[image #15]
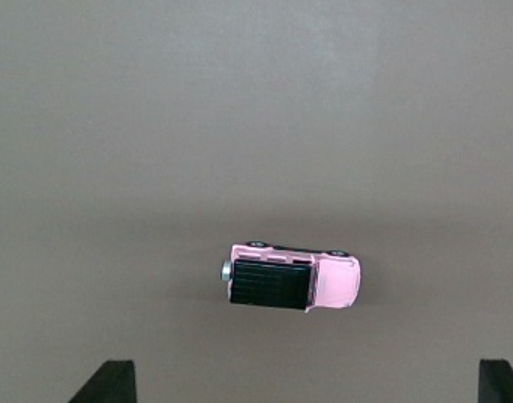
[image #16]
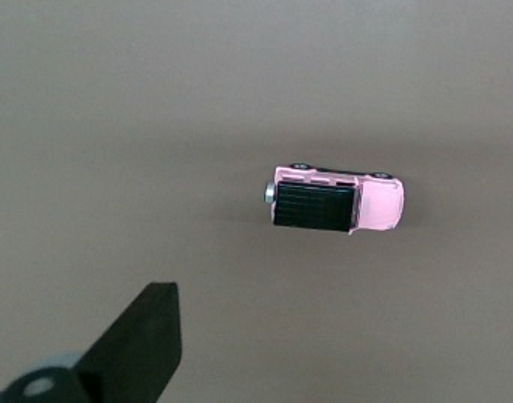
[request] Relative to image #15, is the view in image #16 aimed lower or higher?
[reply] Lower.
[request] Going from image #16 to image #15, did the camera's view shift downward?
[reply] No.
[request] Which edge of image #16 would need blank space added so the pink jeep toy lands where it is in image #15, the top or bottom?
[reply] Top.
